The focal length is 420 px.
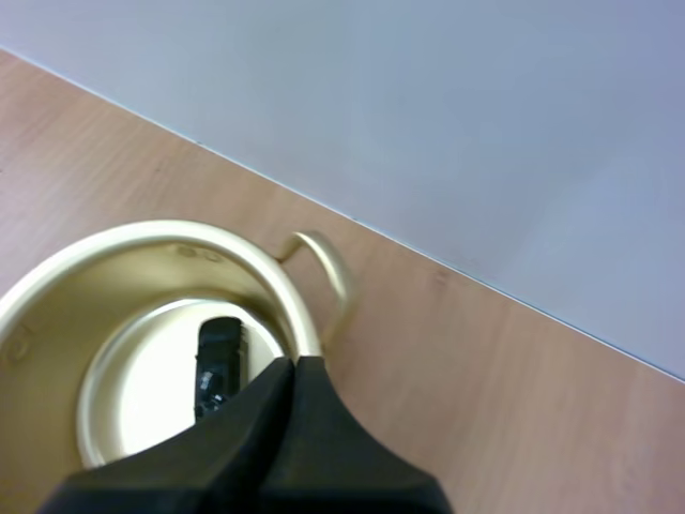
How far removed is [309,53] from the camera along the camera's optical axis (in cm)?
18.0

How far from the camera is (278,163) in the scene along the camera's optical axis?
0.286 m

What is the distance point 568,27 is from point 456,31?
34 mm

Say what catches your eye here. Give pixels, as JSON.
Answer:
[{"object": "pot", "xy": [63, 278]}, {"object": "car", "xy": [218, 366]}]

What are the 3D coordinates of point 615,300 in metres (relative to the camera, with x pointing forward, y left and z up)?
(0.219, -0.144, -0.021)

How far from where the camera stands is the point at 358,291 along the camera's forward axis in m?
0.275

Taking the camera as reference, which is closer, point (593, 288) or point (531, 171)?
point (531, 171)

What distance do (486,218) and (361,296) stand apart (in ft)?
0.317

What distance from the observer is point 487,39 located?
13.3 centimetres

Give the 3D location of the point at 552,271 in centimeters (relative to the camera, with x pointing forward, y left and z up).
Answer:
(22.7, -11.4, -0.6)

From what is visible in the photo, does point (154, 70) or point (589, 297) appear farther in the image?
point (154, 70)

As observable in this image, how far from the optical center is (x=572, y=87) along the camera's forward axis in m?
0.132

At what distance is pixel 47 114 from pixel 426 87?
13.18 inches

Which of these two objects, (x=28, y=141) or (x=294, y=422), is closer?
(x=294, y=422)

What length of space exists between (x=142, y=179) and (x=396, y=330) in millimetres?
220

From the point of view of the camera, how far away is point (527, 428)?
0.793ft

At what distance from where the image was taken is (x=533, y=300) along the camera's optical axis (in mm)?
264

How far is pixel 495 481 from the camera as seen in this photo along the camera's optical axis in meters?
0.231
